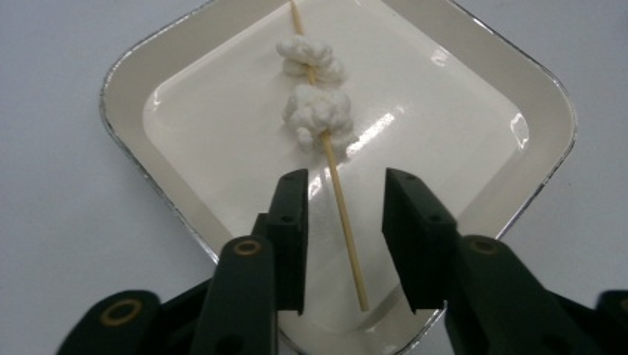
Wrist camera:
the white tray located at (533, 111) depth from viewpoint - 143 mm.
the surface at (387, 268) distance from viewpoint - 121 mm.
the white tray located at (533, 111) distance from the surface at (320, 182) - 102 mm.
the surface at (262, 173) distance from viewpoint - 131 mm.
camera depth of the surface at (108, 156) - 132 mm.
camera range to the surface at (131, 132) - 125 mm.
